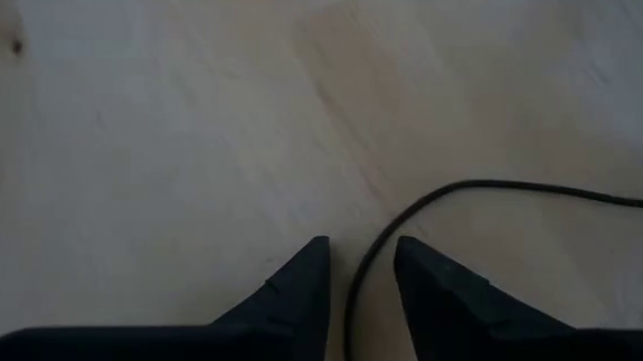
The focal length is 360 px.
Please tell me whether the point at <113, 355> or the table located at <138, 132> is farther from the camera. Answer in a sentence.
Ranking the point at <113, 355> and the table located at <138, 132> by depth, the farther comes out as the table located at <138, 132>.
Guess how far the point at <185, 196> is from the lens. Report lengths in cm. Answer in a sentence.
The point at <185, 196> is at a depth of 10.9 centimeters.
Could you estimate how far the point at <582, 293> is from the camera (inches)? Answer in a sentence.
The depth of the point at <582, 293> is 3.8 inches.
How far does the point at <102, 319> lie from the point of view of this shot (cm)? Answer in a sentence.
Seen from the camera, the point at <102, 319> lies at a depth of 10.3 centimeters.
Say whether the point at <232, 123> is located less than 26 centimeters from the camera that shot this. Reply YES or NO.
YES.
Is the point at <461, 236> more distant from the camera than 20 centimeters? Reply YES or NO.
NO.
